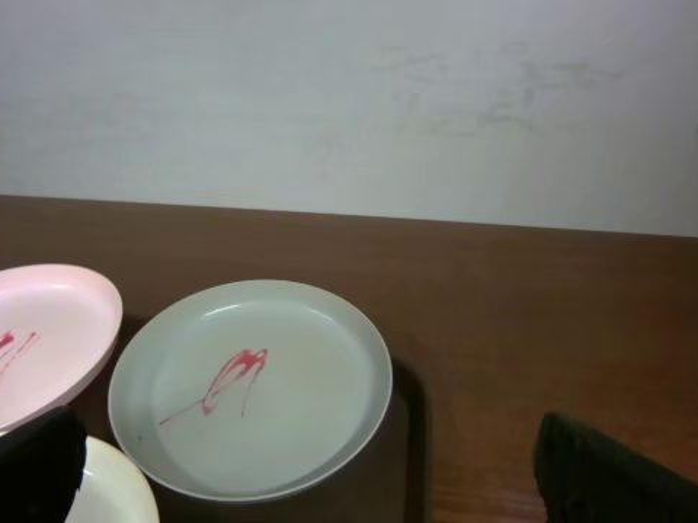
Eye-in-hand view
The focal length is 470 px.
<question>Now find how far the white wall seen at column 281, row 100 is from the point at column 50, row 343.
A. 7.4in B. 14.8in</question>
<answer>B.</answer>
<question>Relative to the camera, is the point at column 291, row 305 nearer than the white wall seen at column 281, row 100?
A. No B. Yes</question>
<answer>B.</answer>
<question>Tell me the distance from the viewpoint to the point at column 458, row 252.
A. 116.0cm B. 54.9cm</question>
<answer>B.</answer>
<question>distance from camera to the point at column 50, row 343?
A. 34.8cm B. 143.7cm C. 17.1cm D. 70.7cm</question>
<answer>A.</answer>
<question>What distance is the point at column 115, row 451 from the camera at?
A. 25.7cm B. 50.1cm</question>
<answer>A.</answer>
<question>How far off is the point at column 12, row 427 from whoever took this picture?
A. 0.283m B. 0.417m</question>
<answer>A.</answer>
